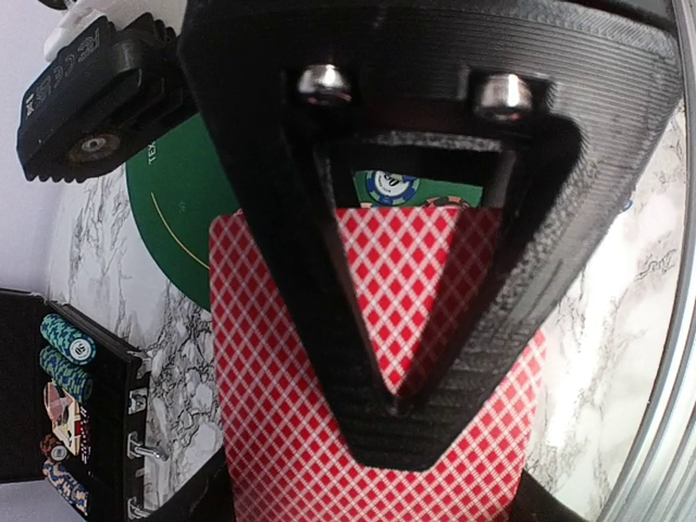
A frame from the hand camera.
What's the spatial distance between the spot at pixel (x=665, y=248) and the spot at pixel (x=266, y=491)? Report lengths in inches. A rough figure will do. Around 11in.
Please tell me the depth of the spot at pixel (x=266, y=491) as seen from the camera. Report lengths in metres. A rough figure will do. Around 0.07m.
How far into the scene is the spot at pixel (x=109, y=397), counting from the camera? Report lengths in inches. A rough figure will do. Around 13in.
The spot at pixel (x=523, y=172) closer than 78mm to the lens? Yep.
